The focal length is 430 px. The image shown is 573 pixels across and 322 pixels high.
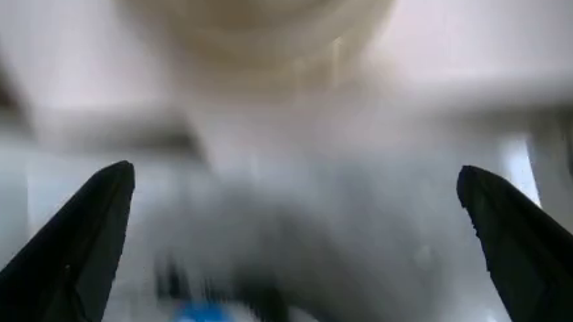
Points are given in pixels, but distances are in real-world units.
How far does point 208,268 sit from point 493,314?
432mm

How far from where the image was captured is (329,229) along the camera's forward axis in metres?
0.652

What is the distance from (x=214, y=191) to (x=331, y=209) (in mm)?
194

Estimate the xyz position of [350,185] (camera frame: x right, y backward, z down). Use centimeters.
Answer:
(9.4, -64.6, 3.8)

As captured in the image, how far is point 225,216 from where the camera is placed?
69.9 centimetres

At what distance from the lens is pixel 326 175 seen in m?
0.656

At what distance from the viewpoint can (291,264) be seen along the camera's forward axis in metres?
0.667

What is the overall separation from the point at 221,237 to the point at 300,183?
0.526 ft

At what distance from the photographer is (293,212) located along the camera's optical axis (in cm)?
66.7

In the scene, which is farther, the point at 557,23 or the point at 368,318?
the point at 368,318

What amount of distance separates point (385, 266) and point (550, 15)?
0.473 meters

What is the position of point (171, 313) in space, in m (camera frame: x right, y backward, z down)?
(-0.129, -0.471, 0.172)

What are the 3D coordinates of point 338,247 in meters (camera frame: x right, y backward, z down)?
(0.077, -0.647, 0.131)

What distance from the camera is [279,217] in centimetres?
67.4

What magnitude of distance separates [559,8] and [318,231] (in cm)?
48.6

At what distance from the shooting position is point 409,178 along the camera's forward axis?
0.625 m

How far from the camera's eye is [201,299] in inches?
19.10

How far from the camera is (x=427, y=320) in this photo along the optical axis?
2.010 ft

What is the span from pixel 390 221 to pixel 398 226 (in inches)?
0.52

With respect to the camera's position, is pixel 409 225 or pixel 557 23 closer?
pixel 557 23
